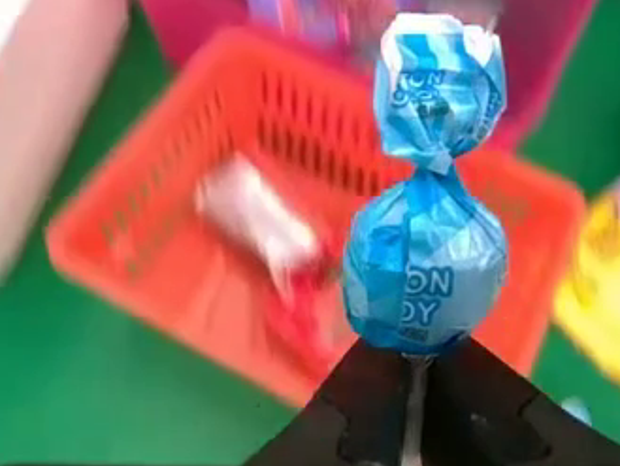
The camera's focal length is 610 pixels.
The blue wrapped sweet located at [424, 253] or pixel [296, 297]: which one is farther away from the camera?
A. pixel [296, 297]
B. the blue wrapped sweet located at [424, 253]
A.
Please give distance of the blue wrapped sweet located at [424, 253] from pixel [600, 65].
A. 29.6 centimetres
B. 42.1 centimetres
A.
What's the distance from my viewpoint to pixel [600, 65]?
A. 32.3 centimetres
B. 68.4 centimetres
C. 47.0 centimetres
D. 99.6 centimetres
A.
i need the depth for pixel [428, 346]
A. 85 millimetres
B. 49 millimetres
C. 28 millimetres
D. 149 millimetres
A.
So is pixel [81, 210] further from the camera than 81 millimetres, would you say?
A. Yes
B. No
A.
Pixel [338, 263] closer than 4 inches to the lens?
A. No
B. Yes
A.
